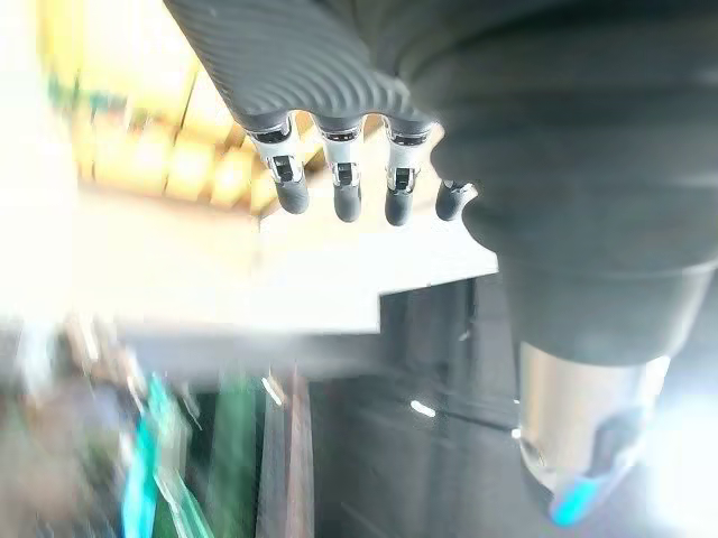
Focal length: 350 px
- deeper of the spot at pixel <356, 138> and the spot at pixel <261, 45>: The spot at pixel <356, 138>
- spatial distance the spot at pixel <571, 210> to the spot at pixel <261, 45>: 65 mm
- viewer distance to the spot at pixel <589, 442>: 76 mm
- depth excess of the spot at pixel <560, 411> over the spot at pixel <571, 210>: 21 mm
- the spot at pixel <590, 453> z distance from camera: 78 mm
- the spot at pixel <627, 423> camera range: 72 mm
